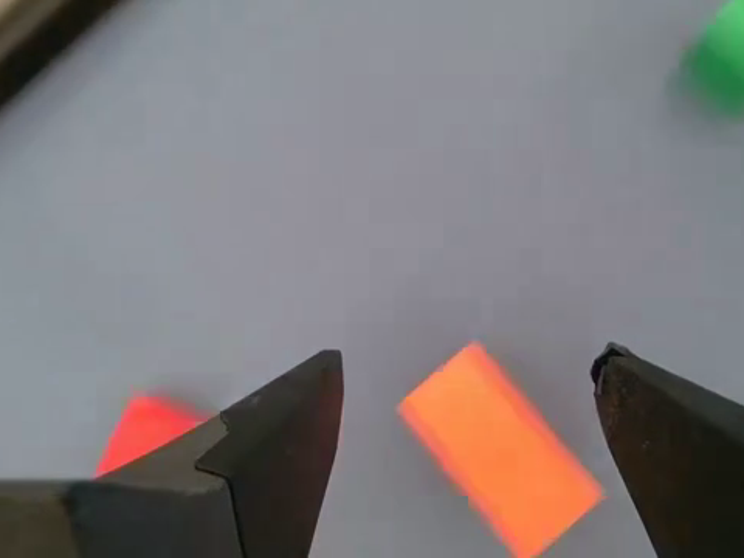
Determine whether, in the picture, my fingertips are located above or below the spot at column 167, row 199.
Below
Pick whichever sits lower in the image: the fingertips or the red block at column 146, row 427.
The red block at column 146, row 427
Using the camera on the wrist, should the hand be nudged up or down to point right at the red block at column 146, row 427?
Down
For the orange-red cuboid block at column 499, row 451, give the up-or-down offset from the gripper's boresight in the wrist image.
Down by 5 cm
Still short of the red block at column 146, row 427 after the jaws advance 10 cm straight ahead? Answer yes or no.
No
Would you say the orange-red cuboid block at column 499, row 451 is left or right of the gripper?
Right
